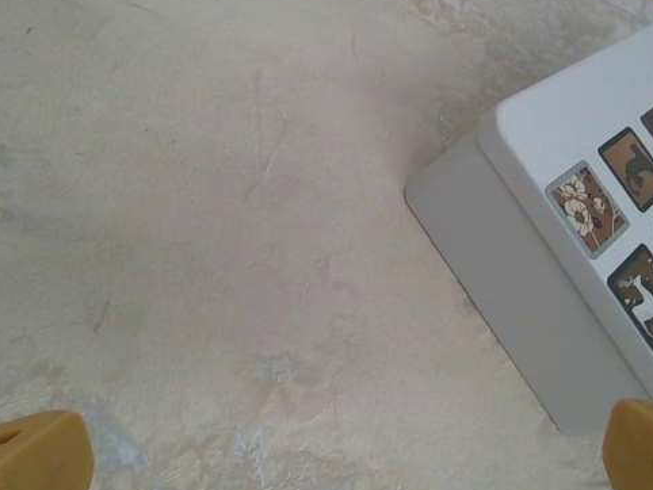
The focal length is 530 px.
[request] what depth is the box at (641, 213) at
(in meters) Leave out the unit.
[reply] 0.256
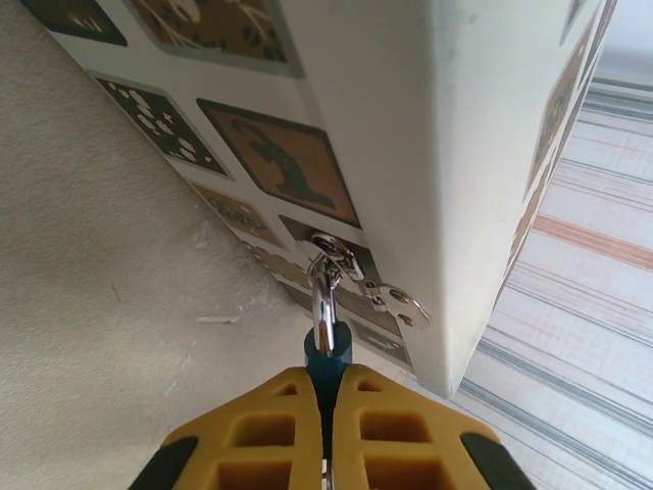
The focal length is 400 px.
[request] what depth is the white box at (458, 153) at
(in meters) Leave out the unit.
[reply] 0.055
